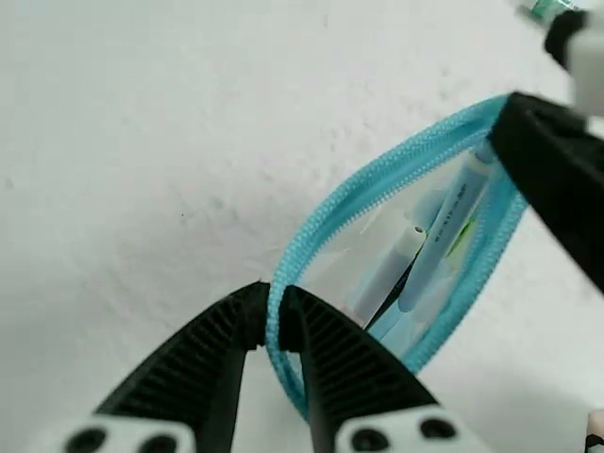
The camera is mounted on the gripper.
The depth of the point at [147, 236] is 318 millimeters.
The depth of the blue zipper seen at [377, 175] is 134 millimeters.
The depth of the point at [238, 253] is 312 millimeters.
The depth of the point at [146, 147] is 328 millimeters.
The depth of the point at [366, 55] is 328 millimeters.
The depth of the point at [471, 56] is 323 millimeters.
